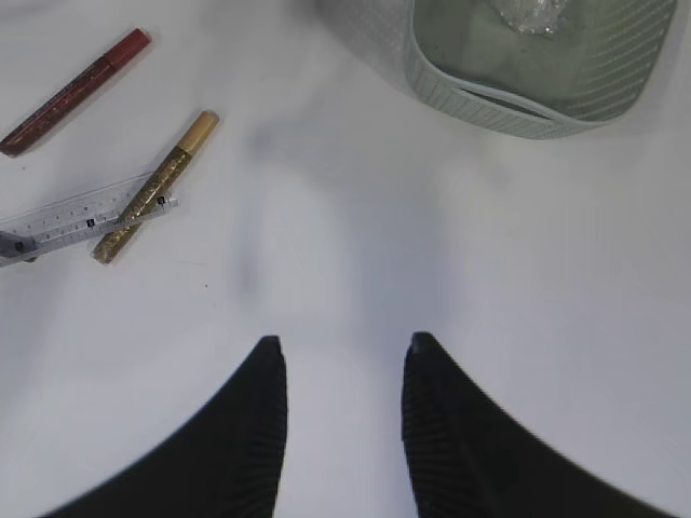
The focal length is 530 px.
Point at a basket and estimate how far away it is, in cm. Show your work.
Position in the image: (517, 101)
Endpoints: (406, 69), (652, 69)
Span in pixels = 652 - 406 = 246 px
Real span ~ 14.8 cm
Distance = focal length * real span / span in pixels = 530 * 14.8 / 246 = 31.9 cm
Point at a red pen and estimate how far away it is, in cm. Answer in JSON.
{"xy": [77, 93], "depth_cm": 38.2}
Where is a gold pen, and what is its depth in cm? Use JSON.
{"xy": [157, 183], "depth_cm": 37.7}
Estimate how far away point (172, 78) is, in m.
0.395
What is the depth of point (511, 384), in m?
0.388
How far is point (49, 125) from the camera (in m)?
0.384
